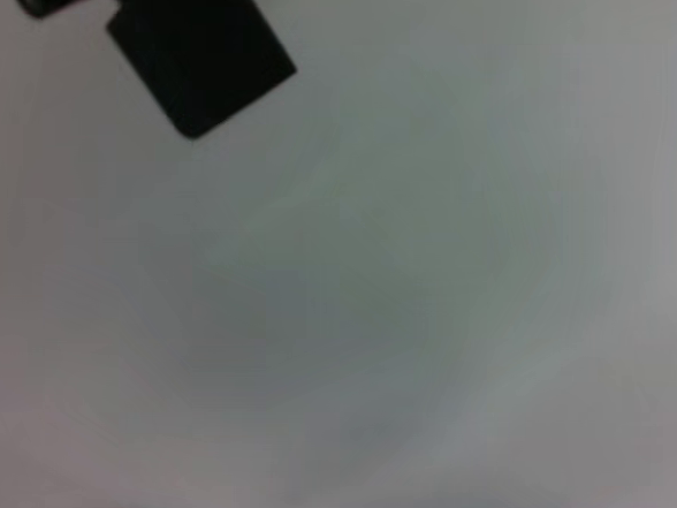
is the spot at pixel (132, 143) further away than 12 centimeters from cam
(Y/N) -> Y
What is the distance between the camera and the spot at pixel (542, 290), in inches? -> ~7.8 inches
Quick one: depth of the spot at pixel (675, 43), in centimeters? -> ~18.8 centimeters
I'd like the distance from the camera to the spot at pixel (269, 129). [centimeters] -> ~21.0 centimeters
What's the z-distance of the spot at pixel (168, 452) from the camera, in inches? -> ~8.7 inches
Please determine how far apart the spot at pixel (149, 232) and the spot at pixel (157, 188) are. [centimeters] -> ~1.4 centimeters
